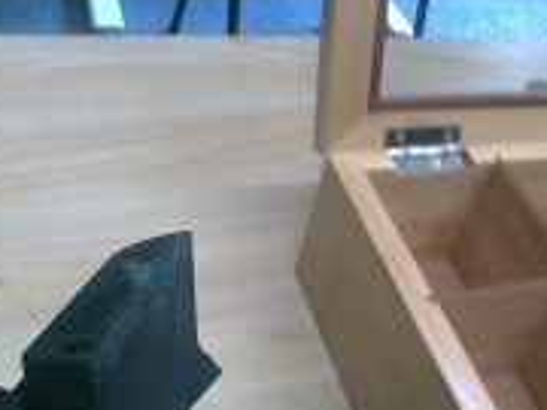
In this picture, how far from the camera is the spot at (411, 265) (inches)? 9.2 in from the camera.
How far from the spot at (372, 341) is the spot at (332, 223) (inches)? About 2.1 in.
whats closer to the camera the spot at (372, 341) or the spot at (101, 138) The spot at (372, 341) is the nearer one.
